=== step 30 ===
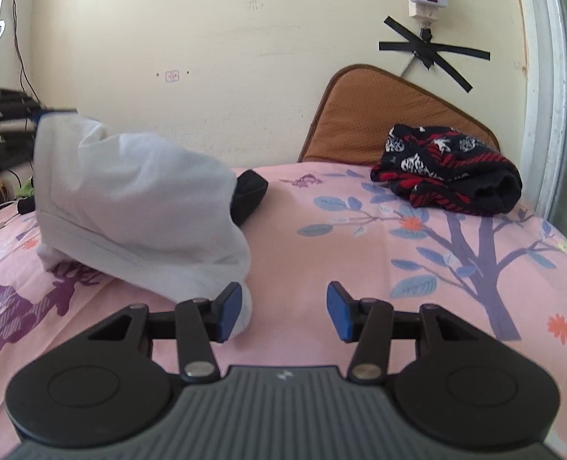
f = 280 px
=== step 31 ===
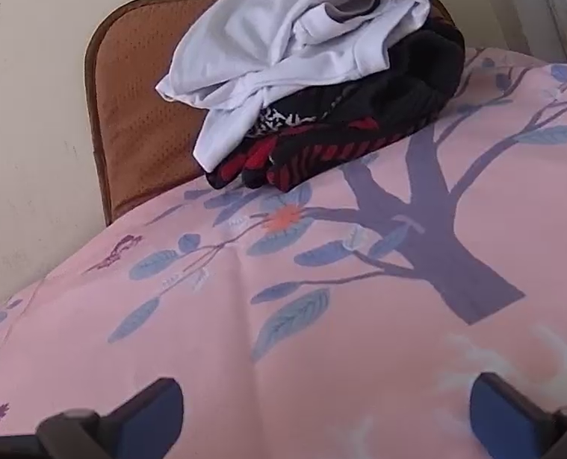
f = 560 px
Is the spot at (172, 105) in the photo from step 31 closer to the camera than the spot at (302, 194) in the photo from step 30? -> no
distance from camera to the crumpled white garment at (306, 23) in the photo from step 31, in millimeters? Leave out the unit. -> 346
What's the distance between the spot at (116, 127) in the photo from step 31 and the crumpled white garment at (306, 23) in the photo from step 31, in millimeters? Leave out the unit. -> 267
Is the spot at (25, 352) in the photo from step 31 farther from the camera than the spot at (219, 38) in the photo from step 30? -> no
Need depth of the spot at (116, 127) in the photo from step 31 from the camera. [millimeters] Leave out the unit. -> 538
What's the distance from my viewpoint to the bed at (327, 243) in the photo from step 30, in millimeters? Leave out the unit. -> 278
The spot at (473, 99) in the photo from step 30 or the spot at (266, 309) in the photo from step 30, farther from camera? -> spot at (473, 99) in the photo from step 30
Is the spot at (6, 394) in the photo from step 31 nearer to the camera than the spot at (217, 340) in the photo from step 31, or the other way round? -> spot at (217, 340) in the photo from step 31
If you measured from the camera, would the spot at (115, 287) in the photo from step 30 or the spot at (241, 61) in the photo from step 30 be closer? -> spot at (115, 287) in the photo from step 30
